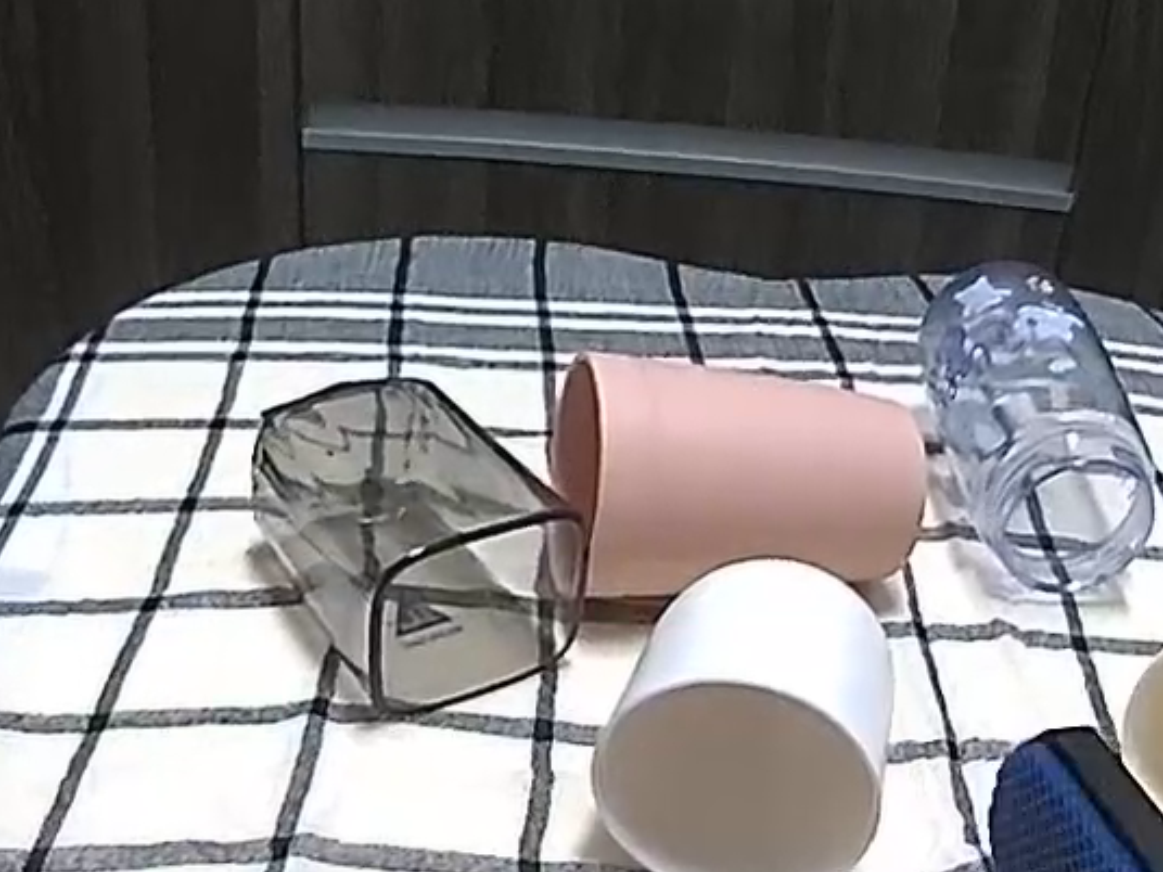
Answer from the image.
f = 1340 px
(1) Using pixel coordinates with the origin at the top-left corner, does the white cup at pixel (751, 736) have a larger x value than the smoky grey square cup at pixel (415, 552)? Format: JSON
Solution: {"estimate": "yes"}
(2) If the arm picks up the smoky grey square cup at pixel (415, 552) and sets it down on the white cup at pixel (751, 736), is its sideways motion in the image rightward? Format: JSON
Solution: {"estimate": "yes"}
